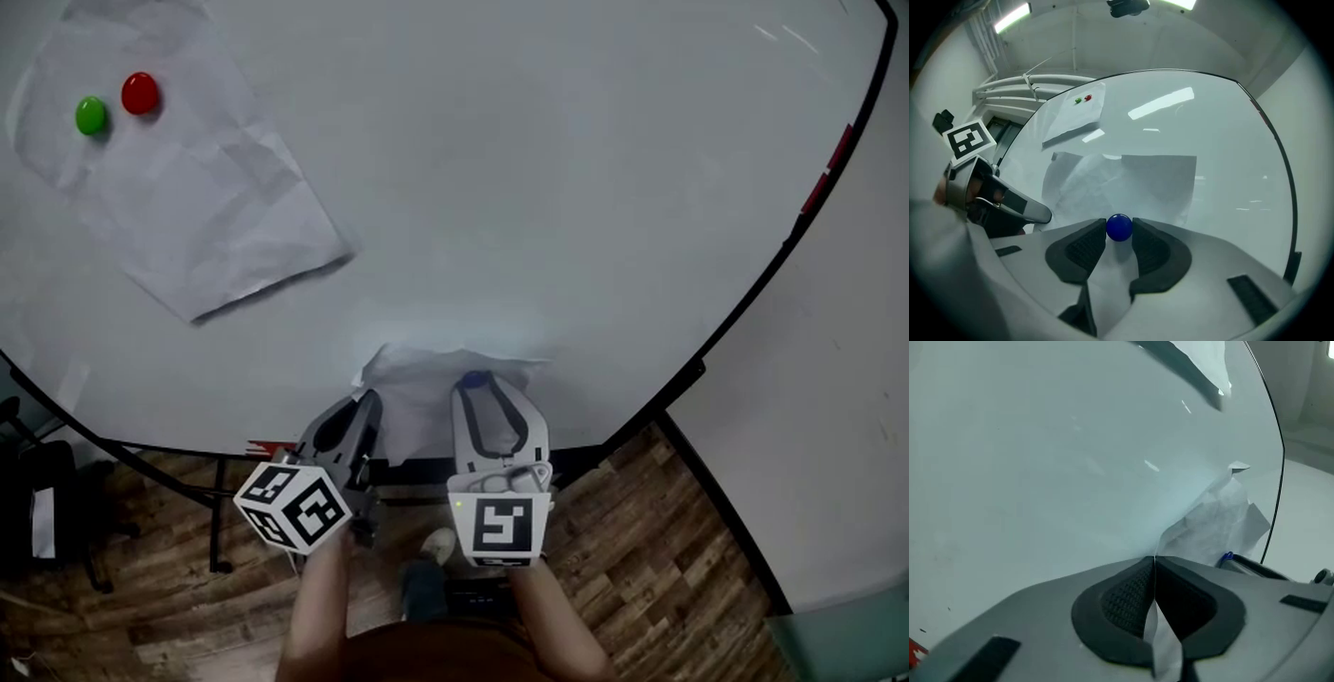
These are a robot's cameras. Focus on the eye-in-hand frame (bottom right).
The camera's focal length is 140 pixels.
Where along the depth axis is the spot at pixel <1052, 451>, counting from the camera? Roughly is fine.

about 8 cm

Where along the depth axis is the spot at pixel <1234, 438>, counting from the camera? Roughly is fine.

about 14 cm

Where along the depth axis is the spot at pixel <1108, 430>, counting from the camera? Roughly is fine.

about 9 cm

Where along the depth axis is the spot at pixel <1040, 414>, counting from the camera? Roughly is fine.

about 7 cm

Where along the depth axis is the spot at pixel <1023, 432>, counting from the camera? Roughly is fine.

about 7 cm

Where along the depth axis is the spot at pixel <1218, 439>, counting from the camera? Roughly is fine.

about 13 cm

